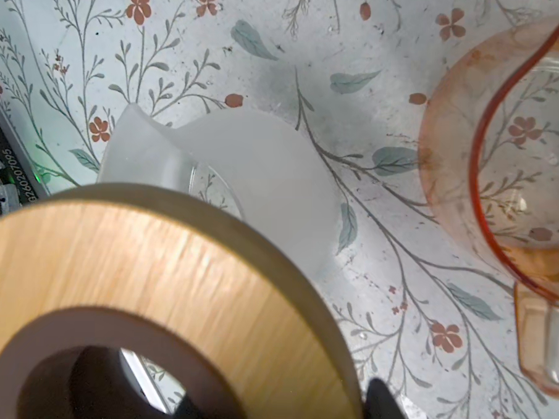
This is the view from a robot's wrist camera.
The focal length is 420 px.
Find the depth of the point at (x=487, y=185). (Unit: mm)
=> 200 millimeters.
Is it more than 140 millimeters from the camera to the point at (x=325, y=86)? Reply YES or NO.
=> YES.
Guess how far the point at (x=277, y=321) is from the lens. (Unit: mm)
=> 76 millimeters.
